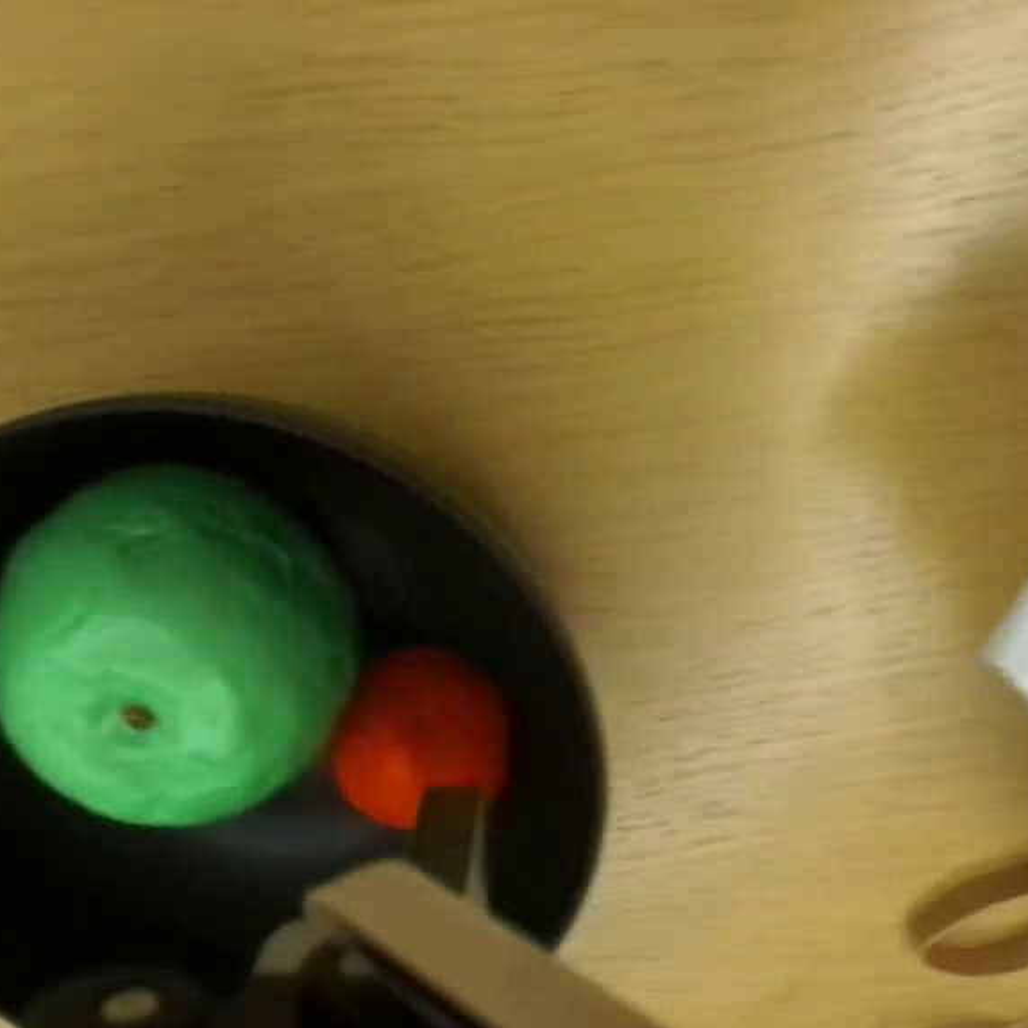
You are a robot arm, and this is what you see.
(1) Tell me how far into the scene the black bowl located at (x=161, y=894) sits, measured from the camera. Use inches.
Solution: About 13.6 inches
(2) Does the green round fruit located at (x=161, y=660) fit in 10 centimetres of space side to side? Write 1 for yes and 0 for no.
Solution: 1
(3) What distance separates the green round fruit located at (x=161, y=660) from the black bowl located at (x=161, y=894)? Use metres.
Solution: About 0.107 metres
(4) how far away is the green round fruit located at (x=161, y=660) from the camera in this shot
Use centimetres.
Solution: About 26.3 centimetres
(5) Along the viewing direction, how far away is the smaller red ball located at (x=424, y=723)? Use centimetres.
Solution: About 29.7 centimetres
